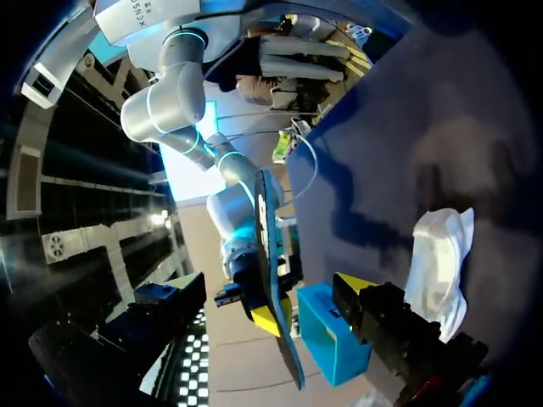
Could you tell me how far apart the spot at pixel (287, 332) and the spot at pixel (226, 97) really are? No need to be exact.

2.06m

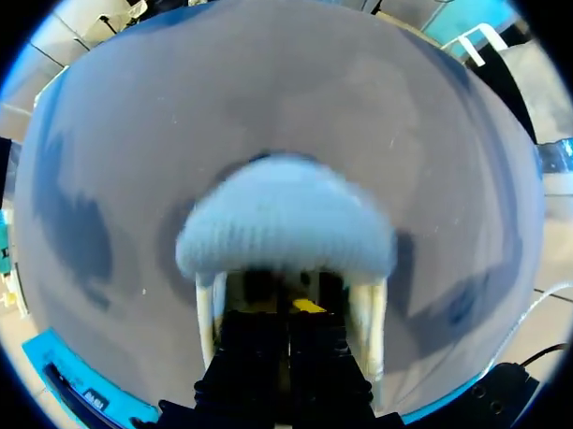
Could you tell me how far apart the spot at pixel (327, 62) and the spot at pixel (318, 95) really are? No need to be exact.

0.05m

